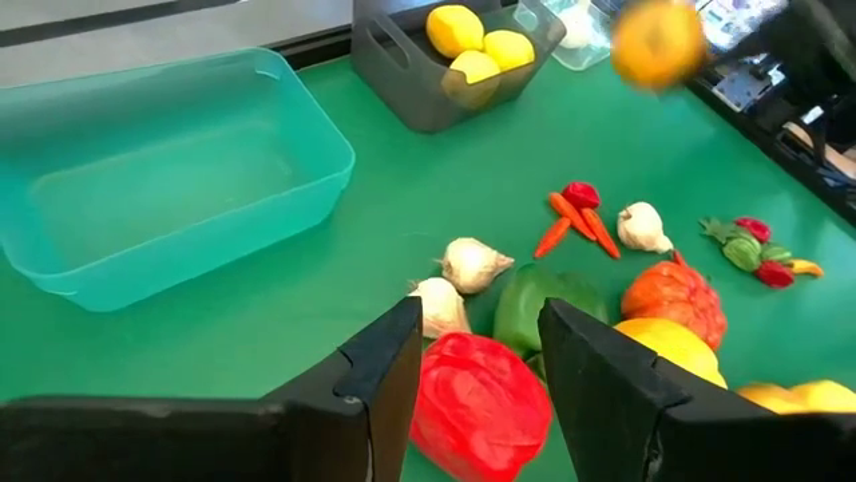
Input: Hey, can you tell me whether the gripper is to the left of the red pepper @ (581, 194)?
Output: yes
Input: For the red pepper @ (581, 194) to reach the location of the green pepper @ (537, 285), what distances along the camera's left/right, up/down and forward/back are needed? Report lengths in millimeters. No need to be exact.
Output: left: 72 mm, then down: 75 mm, then back: 123 mm
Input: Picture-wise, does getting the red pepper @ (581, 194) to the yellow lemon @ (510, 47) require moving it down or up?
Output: up
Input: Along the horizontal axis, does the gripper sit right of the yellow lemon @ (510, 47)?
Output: no
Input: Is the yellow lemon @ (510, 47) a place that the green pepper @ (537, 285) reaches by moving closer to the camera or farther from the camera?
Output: farther
